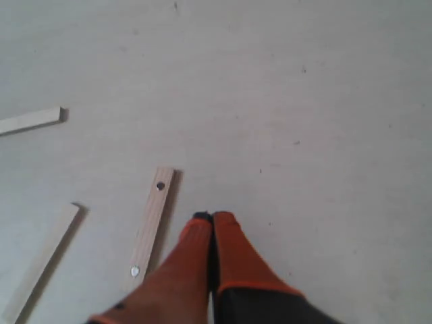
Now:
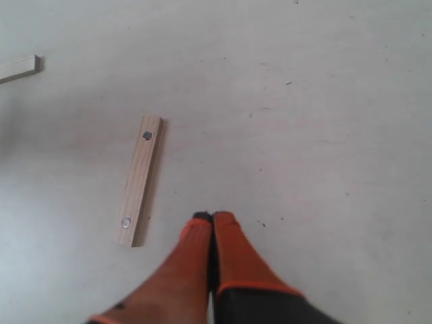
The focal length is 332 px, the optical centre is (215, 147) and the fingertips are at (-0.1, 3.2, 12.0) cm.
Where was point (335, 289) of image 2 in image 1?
out of view
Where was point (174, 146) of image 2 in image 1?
[186, 197]
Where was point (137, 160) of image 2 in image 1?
[149, 210]
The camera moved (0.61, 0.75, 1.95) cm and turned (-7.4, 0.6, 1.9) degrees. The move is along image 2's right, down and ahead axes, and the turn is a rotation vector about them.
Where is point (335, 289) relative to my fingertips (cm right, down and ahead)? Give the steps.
In image 1: out of view, so can't triangulate
Depth ≈ 22.9 cm
Right of the camera = (x - centre x) * depth / focal length = (335 - 215) * 22.9 / 332 = 8.3 cm
Down from the camera = (y - centre y) * depth / focal length = (289 - 147) * 22.9 / 332 = 9.8 cm
From the fingertips = (right, down, depth) - fingertips = (8.3, 9.8, 22.9) - (-0.1, 3.2, 12.0) = (8.4, 6.6, 10.9) cm
Is that point where the fingertips would close? no
